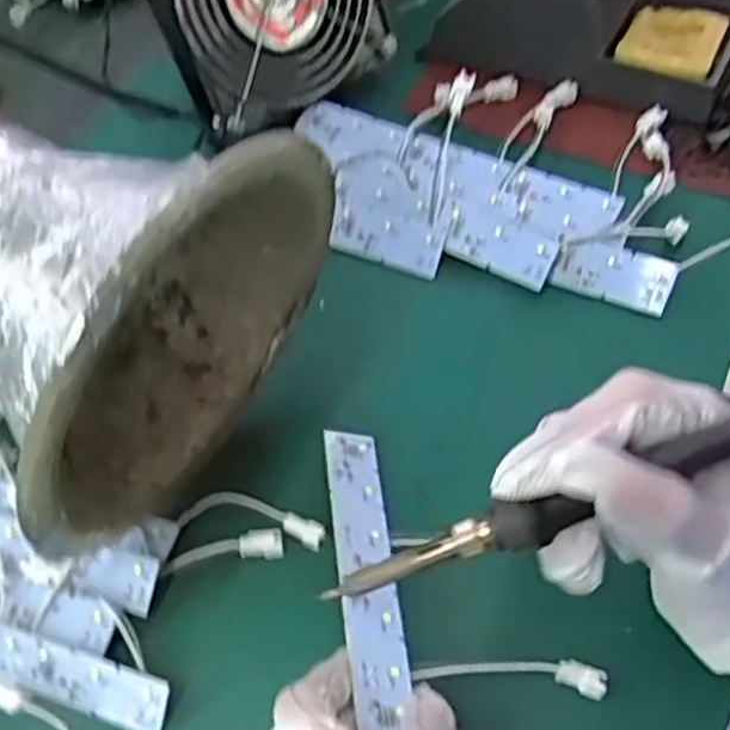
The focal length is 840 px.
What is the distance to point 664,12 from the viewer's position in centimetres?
54.2

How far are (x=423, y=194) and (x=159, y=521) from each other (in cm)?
22.8

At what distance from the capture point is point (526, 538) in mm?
269

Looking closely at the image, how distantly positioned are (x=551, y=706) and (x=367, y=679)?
0.249 feet

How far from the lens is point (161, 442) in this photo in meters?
0.383

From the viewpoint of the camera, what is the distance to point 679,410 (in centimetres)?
26.6

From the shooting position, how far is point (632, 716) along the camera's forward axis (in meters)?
0.309

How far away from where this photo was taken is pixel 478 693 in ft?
1.030

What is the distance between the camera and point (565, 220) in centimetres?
46.3

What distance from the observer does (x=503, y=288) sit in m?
0.453

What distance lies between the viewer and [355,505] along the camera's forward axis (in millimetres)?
362

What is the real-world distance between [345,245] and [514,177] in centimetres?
9.9

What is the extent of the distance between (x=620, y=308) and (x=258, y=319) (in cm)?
18.5

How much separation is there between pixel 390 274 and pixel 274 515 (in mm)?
158

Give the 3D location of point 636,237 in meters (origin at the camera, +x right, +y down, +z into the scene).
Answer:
(0.137, -0.058, 0.442)

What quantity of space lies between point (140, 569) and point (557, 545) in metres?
0.182

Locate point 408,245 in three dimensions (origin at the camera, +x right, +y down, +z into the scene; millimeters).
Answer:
(23, -57, 467)

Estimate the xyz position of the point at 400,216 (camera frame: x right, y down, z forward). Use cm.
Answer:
(1.9, -7.2, 46.7)
